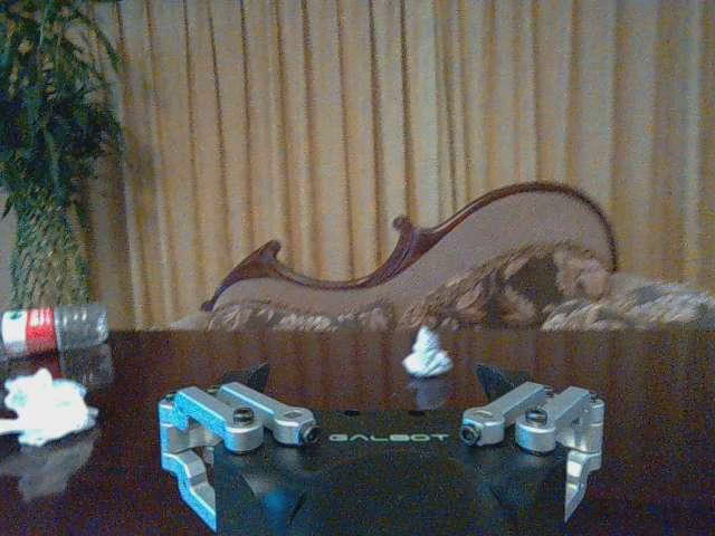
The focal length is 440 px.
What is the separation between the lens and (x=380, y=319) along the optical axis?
5.364 ft

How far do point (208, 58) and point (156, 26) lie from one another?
14.12 inches

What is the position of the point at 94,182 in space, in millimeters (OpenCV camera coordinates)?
(-1525, -521, 2553)

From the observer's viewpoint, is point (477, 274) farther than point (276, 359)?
Yes

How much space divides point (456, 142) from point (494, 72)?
38.5 centimetres

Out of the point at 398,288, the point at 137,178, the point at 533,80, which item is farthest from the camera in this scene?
the point at 137,178

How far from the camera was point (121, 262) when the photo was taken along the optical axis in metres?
2.589

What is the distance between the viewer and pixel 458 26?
7.073ft

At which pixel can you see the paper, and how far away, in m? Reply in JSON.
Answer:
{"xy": [44, 403], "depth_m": 0.349}

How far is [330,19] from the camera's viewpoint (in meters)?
2.240

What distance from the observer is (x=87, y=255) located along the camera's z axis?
2620 mm

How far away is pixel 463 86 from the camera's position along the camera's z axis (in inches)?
85.94

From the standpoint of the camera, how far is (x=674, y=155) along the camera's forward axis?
207.1 cm

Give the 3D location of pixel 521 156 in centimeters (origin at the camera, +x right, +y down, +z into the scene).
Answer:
(84.1, -57.3, 218.7)

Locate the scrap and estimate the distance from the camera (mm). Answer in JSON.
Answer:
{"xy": [427, 353], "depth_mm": 441}

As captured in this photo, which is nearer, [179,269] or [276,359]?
[276,359]

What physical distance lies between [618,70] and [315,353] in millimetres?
2271

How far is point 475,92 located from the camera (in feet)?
7.154

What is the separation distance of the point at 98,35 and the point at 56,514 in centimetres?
235.8
